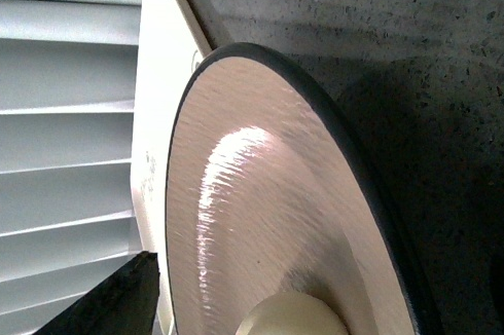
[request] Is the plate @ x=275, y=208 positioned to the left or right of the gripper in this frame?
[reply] Left
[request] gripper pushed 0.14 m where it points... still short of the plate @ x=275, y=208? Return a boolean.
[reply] False
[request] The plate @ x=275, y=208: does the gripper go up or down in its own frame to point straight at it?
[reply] Down
